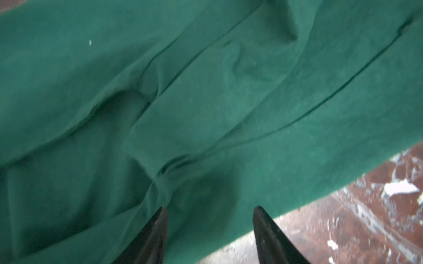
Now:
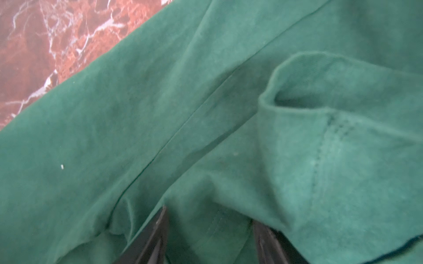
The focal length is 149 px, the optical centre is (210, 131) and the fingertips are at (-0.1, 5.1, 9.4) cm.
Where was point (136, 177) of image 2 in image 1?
[164, 49]
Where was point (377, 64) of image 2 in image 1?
out of view
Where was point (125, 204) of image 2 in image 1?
[155, 67]
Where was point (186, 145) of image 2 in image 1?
[205, 28]
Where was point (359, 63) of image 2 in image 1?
out of view
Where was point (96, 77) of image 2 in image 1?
out of view
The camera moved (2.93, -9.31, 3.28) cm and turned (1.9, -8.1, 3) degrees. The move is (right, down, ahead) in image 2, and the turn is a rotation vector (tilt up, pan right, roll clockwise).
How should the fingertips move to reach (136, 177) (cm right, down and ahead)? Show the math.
Match in image 1: (164, 49)
Lens distortion: small
With the camera's turn undone = (164, 49) rotated by (-1.9, 8.1, -3) degrees = (183, 60)
Disparity in y = 60 - 177 = -117 px
Pixels from centre = 60 - 131 = -71 px
Depth = (focal length * move down - pixels from centre * move ahead) / disparity = (149 * (-9.31) - (-71) * 3.28) / (-117) = (-1387.19 - (-232.88)) / (-117) = -1154.31 / (-117) = 9.9 cm
Right of the camera ≈ -4.9 cm
Down from the camera ≈ 2.9 cm
Offset = (right, down, depth) - fingertips = (-4.9, 2.9, 9.9) - (-0.1, 5.1, 9.4) = (-4.8, -2.2, 0.5) cm
Is that point where the fingertips would close? maybe
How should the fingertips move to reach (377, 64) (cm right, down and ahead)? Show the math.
Match in image 1: out of view, so can't triangulate
Depth by eye ≈ 8.2 cm
Right of the camera ≈ 9.2 cm
Down from the camera ≈ -3.4 cm
Offset = (right, down, depth) - fingertips = (9.2, -3.4, 8.2) - (-0.1, 5.1, 9.4) = (9.3, -8.5, -1.2) cm
Is that point where the fingertips would close? no
